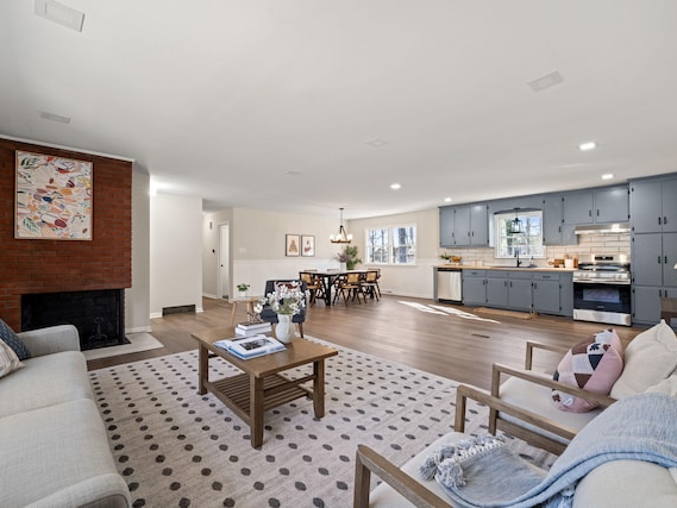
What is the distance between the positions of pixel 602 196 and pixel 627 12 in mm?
5230

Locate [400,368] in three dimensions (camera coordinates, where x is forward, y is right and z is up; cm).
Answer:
(343, 65, -120)

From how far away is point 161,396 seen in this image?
108 inches

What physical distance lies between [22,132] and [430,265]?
8134mm

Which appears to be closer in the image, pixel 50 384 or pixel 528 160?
pixel 50 384

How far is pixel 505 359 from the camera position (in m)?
3.69

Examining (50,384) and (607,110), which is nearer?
(50,384)

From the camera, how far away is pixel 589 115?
9.66 feet

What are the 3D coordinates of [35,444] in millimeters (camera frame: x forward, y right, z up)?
(1284, -1184, -743)

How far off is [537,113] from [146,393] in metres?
4.21

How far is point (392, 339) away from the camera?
4578 mm

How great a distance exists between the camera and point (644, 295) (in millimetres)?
5270

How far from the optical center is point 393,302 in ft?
26.6

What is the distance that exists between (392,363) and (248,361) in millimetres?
1828

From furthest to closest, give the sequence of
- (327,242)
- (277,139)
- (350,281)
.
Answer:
(327,242) > (350,281) > (277,139)

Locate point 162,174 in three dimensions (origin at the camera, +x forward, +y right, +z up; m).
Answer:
(5.01, -2.69, 1.22)

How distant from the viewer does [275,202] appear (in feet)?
25.1

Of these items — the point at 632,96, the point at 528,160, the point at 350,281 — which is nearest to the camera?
the point at 632,96

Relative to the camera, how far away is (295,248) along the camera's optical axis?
962 centimetres

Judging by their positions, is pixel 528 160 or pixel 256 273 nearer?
pixel 528 160

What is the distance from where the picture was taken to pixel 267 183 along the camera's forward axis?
5.69m

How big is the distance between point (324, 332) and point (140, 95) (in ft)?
12.1

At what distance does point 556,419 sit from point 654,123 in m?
3.18
